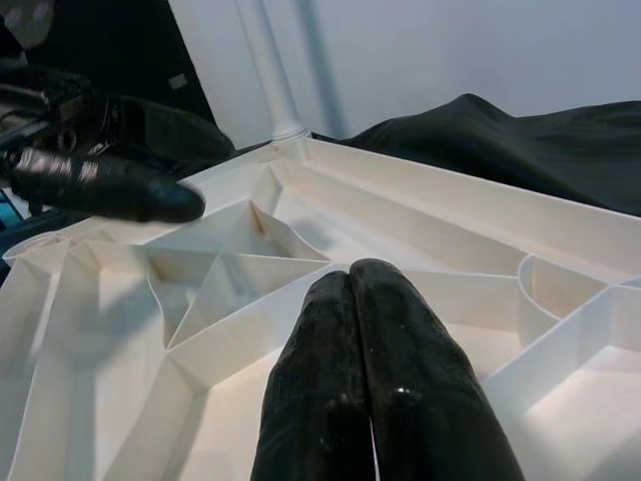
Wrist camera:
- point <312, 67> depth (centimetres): 71.7
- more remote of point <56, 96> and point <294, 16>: point <294, 16>
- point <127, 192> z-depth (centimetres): 14.3
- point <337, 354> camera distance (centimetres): 6.5
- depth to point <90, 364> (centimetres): 18.8
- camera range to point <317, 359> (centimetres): 6.3
